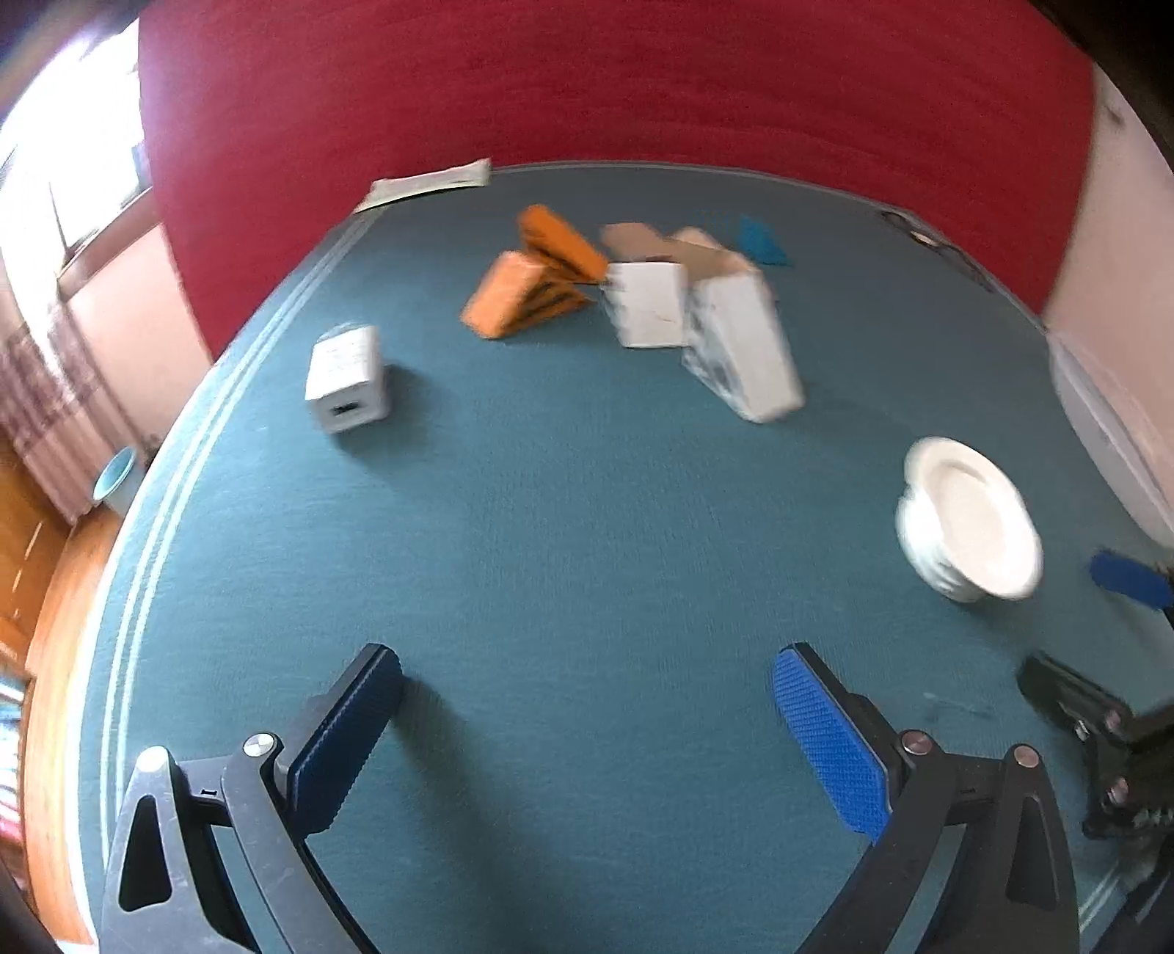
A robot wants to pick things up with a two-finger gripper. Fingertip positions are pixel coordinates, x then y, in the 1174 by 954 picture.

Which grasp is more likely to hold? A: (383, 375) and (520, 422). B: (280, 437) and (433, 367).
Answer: B

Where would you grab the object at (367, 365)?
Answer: [[303, 404], [411, 368]]

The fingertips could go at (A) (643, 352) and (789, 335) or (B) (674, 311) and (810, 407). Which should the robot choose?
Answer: A

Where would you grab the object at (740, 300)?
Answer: [[634, 351], [816, 352]]

